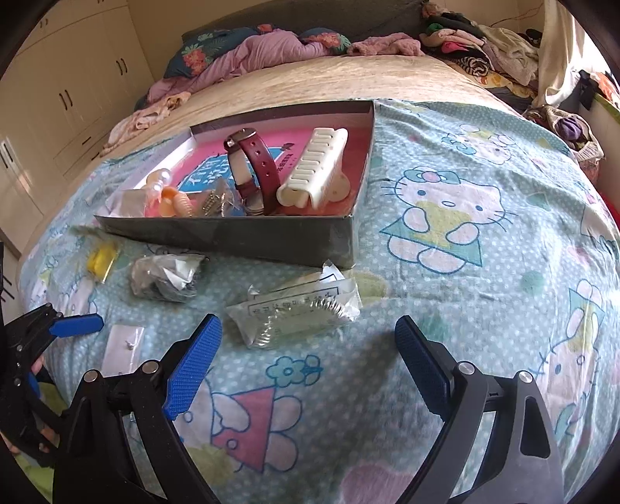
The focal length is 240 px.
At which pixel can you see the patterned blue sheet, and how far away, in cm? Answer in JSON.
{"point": [465, 271], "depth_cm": 12.0}
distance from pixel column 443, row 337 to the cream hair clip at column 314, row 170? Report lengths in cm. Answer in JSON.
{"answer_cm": 12.6}
